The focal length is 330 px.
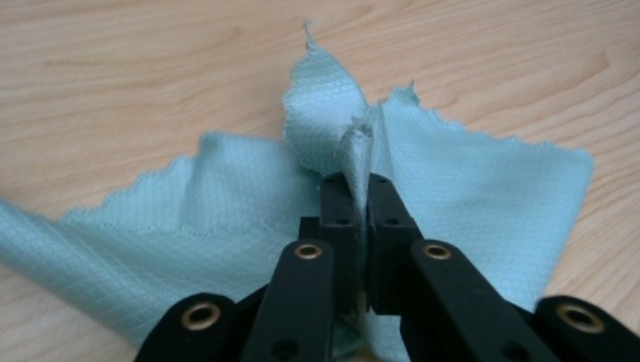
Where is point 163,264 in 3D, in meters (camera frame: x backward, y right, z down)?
(-0.098, -0.047, 0.025)

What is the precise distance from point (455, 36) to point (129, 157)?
0.21m

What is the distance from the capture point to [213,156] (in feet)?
0.43

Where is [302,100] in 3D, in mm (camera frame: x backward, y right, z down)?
(-124, -7, -31)

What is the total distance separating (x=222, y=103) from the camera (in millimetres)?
161

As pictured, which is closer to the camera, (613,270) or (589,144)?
(613,270)

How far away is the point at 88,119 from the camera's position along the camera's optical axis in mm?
146

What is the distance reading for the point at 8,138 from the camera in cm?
13.6

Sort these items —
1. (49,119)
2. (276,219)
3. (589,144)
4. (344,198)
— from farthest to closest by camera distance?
(589,144) > (49,119) > (276,219) > (344,198)

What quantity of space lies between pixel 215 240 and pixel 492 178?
12.8 centimetres

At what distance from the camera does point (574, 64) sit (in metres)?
0.21

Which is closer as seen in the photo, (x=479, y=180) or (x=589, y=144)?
(x=479, y=180)

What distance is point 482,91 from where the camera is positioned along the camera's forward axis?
18.9 centimetres

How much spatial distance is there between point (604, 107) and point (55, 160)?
0.29 meters

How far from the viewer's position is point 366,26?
8.27 inches

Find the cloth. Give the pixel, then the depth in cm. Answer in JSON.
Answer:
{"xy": [453, 187], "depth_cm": 15.0}

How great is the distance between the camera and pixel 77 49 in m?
0.17
